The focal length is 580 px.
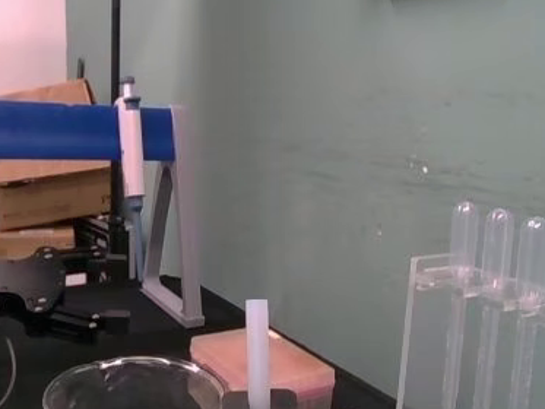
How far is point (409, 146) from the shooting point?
89.2 centimetres

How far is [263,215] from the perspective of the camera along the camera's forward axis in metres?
1.237

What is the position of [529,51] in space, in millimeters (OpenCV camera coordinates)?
(312, -187, 726)

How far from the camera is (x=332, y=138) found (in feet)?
3.414

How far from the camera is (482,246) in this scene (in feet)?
1.114

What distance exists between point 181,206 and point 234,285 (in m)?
0.663

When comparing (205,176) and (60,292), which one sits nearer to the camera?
(60,292)

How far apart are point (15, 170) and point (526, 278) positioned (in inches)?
69.34

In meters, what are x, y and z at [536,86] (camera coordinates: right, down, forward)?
(0.318, -0.143, 0.722)

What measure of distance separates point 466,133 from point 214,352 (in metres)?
0.487

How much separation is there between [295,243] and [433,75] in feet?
1.435

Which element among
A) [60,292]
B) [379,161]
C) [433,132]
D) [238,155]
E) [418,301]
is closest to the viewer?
[418,301]

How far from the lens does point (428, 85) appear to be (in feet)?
2.813

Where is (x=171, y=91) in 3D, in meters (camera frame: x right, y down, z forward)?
(-0.284, -0.318, 1.595)

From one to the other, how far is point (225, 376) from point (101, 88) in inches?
76.33

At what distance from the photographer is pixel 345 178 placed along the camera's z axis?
101.6 cm

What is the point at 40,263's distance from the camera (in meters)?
0.455

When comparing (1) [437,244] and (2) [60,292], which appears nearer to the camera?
(2) [60,292]

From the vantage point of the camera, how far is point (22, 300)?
418mm

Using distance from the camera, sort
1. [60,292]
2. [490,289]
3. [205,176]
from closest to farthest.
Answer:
[490,289], [60,292], [205,176]

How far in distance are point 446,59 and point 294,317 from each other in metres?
0.582

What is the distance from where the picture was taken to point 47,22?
8.353 feet

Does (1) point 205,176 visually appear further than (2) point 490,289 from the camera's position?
Yes
